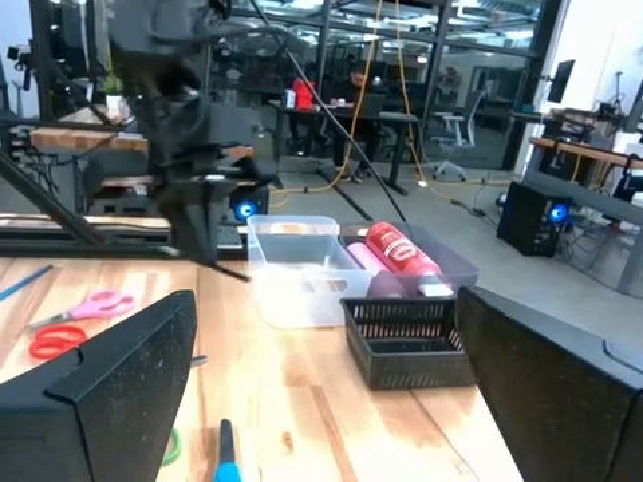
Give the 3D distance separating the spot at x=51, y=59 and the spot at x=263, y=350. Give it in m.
~1.73 meters
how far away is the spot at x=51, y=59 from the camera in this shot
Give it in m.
~1.64 meters
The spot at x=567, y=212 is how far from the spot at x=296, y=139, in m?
~2.83 meters
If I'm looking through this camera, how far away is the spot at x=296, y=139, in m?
~5.03 meters
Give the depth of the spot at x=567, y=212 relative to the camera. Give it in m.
~3.51 meters
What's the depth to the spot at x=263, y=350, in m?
~0.49 meters
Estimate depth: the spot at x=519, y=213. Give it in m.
~3.65 meters
